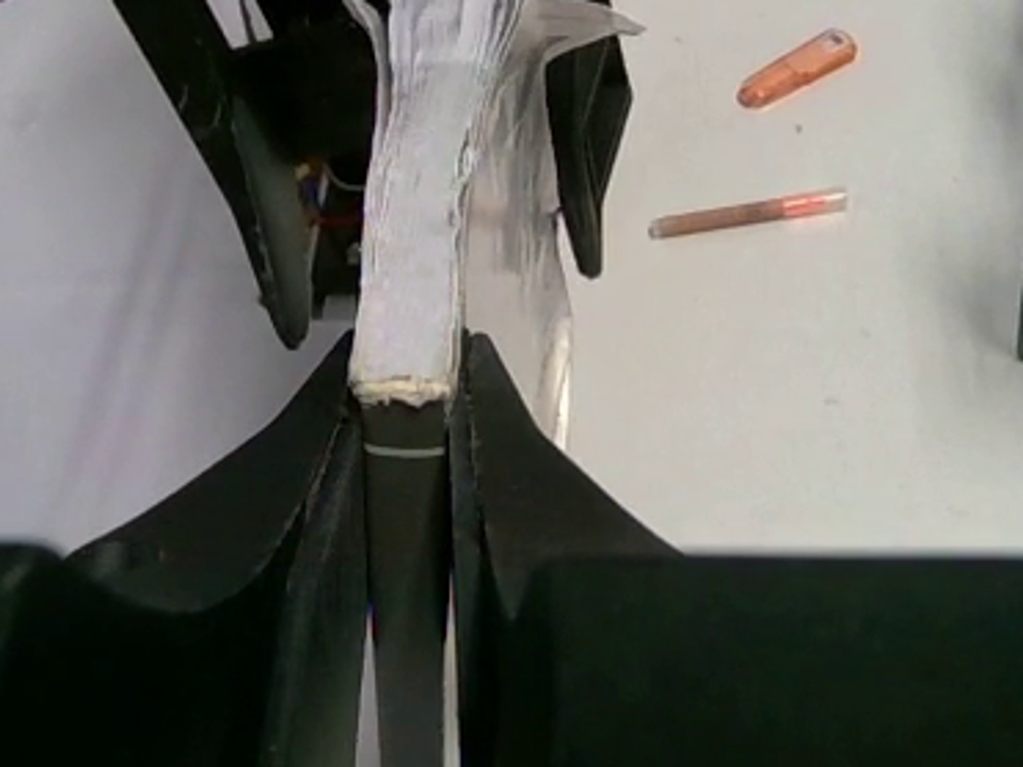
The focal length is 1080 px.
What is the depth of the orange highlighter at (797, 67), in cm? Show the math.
Actual size ≈ 9.0 cm
Opposite edges: (738, 98), (853, 39)
Size in the image = sqrt((853 - 738)^2 + (98 - 39)^2) = 129 px
Depth = focal length * actual size / size in the image = 1080 * 9.0 / 129 = 75.3 cm
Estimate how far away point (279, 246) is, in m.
0.317
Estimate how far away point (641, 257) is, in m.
0.674
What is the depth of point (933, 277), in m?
0.622
